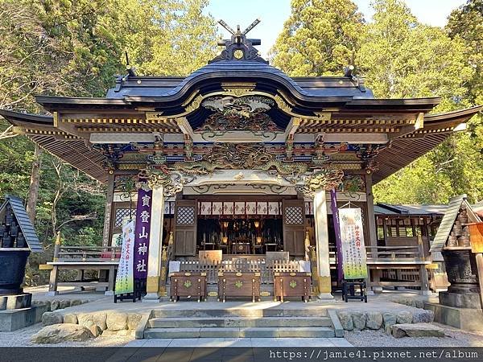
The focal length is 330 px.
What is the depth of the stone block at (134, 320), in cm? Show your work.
Edges: (134, 313), (134, 329)
Real span ≈ 30.8 cm
Span in pixels = 329 − 313 = 16 px
Distance from the camera = focal length × real span ÷ span in pixels = 330 × 30.8 ÷ 16 = 635.2 cm
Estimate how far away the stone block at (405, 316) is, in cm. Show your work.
Edges: (396, 317), (412, 317)
Real span ≈ 31.6 cm
Span in pixels = 412 − 396 = 16 px
Distance from the camera = focal length × real span ÷ span in pixels = 330 × 31.6 ÷ 16 = 651.8 cm
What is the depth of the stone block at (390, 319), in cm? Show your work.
Edges: (388, 312), (388, 326)
Real span ≈ 26.3 cm
Span in pixels = 326 − 312 = 14 px
Distance from the camera = focal length × real span ÷ span in pixels = 330 × 26.3 ÷ 14 = 619.9 cm
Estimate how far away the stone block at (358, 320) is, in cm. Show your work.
Edges: (359, 312), (359, 330)
Real span ≈ 33.0 cm
Span in pixels = 330 − 312 = 18 px
Distance from the camera = focal length × real span ÷ span in pixels = 330 × 33.0 ÷ 18 = 605.0 cm
